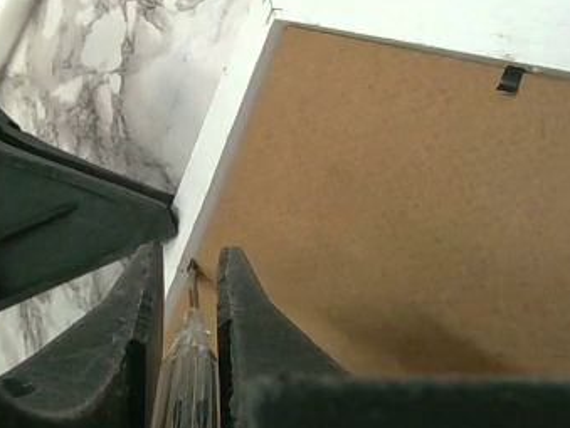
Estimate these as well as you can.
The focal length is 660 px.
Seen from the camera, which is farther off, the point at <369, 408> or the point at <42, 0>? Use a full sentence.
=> Of the point at <369, 408> and the point at <42, 0>, the one sitting further away is the point at <42, 0>.
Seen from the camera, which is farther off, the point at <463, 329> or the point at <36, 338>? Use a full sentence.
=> Of the point at <463, 329> and the point at <36, 338>, the one sitting further away is the point at <36, 338>.
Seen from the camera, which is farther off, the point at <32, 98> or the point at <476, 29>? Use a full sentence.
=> Of the point at <32, 98> and the point at <476, 29>, the one sitting further away is the point at <32, 98>.
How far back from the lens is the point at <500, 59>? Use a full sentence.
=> The point at <500, 59> appears at a camera distance of 5.9 inches.
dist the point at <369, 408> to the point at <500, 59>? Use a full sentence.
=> The point at <369, 408> and the point at <500, 59> sit about 5.2 inches from each other.
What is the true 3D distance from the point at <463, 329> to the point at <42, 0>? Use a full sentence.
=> The segment joining the point at <463, 329> and the point at <42, 0> has a length of 16.7 inches.
